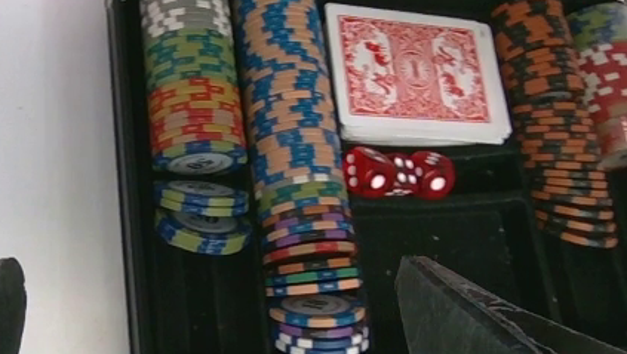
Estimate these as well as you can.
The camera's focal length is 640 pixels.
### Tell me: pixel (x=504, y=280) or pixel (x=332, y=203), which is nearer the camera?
pixel (x=332, y=203)

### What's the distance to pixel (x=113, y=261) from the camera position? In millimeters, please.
265 mm

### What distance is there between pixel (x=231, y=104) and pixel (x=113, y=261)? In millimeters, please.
85 mm

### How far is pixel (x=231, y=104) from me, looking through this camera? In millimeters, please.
263 mm

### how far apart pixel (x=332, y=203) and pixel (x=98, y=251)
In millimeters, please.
102 mm

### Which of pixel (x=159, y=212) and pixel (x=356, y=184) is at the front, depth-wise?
pixel (x=159, y=212)

